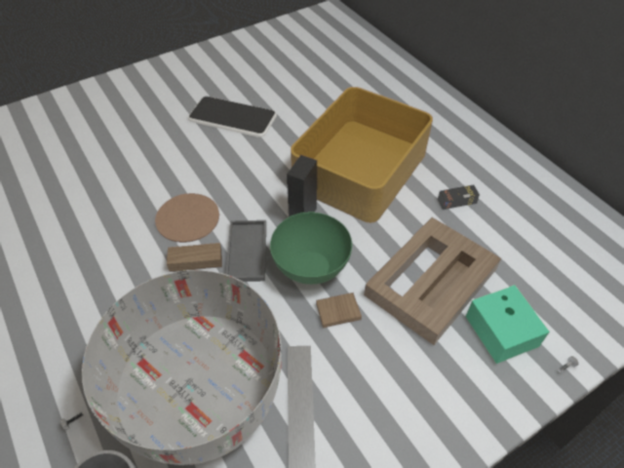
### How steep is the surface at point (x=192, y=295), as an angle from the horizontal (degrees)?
82 degrees

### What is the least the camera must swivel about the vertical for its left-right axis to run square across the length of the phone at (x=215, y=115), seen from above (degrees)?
72 degrees

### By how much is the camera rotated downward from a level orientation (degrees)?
51 degrees

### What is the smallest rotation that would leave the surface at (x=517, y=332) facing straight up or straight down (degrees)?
0 degrees

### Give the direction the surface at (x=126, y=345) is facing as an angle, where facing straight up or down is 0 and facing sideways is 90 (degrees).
76 degrees

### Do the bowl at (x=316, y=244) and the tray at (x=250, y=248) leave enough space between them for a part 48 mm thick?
no

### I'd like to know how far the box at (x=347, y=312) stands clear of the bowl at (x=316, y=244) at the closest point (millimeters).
22 mm

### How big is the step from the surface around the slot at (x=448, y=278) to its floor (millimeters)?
27 mm

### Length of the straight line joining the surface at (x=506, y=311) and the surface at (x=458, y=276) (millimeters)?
95 mm

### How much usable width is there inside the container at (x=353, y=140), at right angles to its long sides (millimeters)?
160 mm

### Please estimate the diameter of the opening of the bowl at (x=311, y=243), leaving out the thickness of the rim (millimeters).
116 mm

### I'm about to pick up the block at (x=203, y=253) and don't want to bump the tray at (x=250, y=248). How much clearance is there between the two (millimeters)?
8 mm

